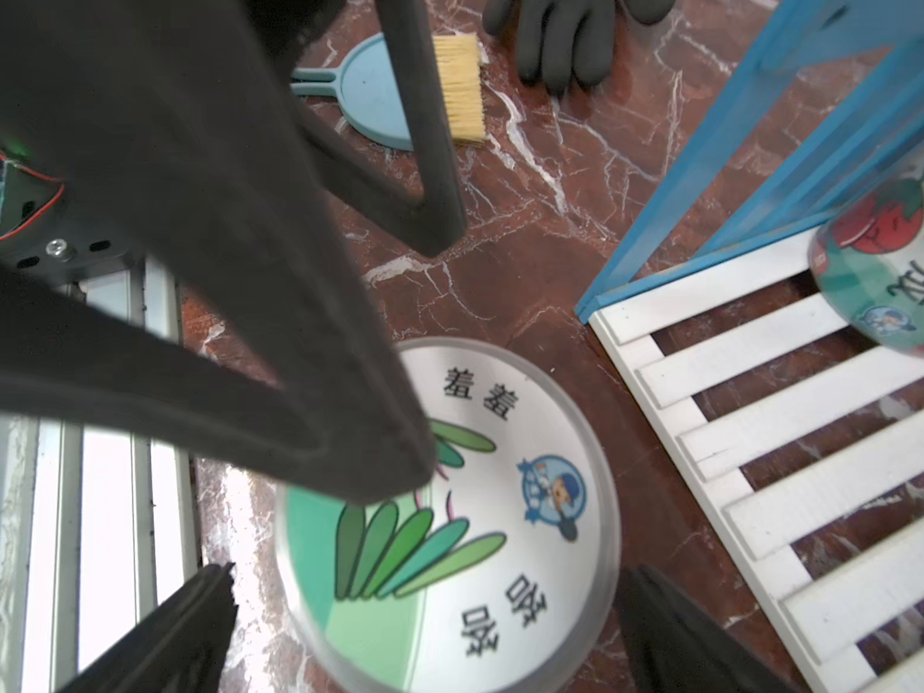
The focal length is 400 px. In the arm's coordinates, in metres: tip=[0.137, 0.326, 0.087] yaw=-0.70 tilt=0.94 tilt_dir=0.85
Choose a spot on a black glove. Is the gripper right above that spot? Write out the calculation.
Black glove: pixel (563, 18)
Going straight down, the gripper lands at: (427, 582)
Offset right in the picture ≈ 0.101 m
Offset up in the picture ≈ 0.344 m
Picture right, in the arm's axes = (cos(yaw), sin(yaw)) = (cos(-0.70), sin(-0.70)) = (0.765, -0.644)
Picture up, in the arm's axes = (-sin(yaw), cos(yaw)) = (0.644, 0.765)
Move = offset right × picture right + offset up × picture up = 0.101 × (0.765, -0.644) + 0.344 × (0.644, 0.765) = (0.299, 0.198) m
Goal = tip + move = (0.137, 0.326) + (0.299, 0.198) = (0.436, 0.524) m
Length of the move = √(0.299² + 0.198²) = 0.359 m
Lined up (within 0.02 m)? 0.359 ≥ 0.02, so no
